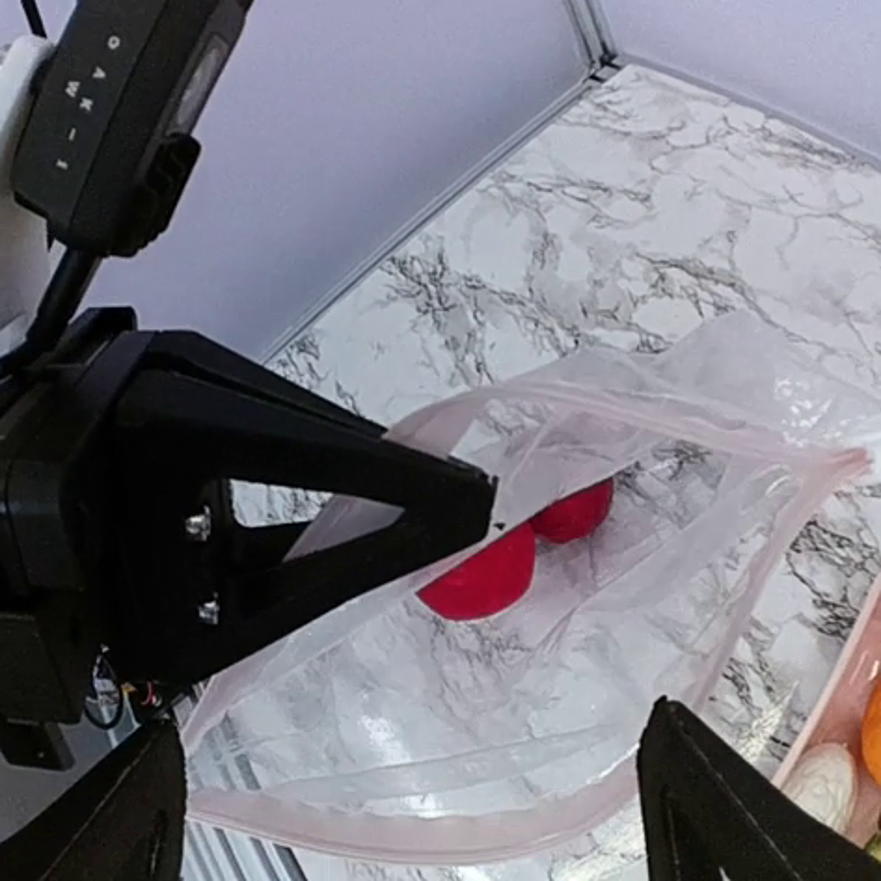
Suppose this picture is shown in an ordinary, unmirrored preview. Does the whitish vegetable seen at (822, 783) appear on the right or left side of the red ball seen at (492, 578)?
Right
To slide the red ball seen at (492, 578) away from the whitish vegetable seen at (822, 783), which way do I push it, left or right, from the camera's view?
Left
